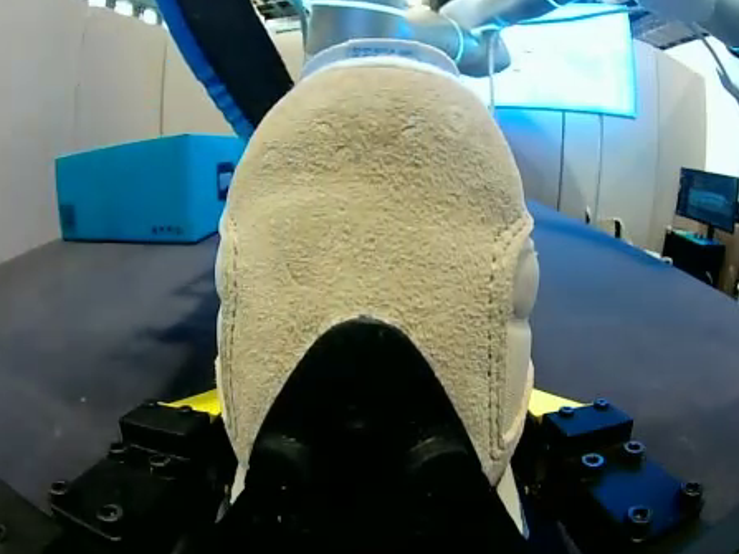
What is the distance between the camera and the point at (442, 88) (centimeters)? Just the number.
7.2

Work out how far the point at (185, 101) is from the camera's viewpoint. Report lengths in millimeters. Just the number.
2061

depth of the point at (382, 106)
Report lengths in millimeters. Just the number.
70

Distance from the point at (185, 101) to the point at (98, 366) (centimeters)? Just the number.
259.8

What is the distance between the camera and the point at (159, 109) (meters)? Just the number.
1.953

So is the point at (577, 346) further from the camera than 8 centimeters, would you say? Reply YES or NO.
YES

